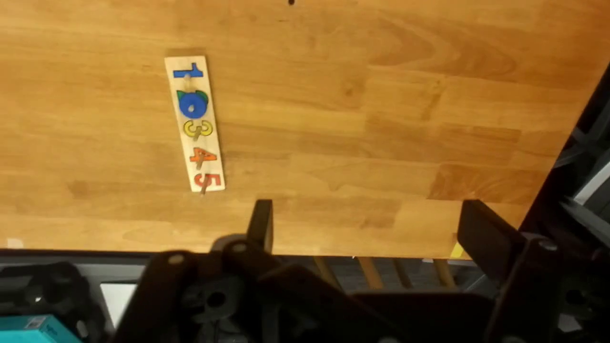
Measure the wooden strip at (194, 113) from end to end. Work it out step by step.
Real size ≈ 21.7 cm
Edge pixels: (184, 56), (209, 190)
Size in the image = sqrt((209 - 184)^2 + (190 - 56)^2) = 136 px
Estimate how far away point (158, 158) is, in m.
0.55
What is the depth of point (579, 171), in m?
1.42
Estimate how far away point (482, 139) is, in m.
0.60
